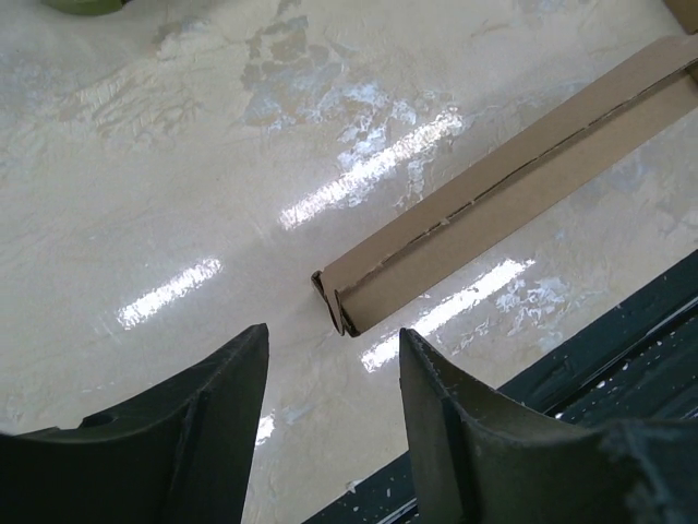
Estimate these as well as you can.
Need depth of the spot at (533, 34) from the camera. Measure in cm. Just the number.
=> 32.6
Checking: how far is the box at (513, 197) from my camera right now? Measure in cm. Just the number.
=> 18.2
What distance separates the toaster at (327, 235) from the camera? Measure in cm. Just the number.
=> toaster not found
